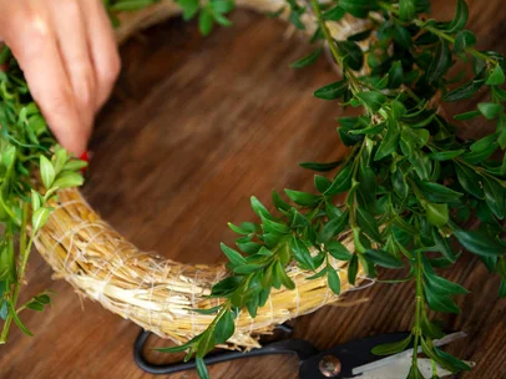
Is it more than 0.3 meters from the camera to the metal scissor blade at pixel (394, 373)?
Yep
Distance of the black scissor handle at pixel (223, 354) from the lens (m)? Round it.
Looking through the camera, the black scissor handle at pixel (223, 354) is about 0.58 meters away.
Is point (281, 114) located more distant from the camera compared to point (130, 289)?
Yep
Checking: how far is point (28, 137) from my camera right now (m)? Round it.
The depth of point (28, 137) is 0.58 meters.
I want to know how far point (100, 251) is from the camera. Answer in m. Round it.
From the viewpoint of this photo, point (100, 251) is 0.56 meters away.
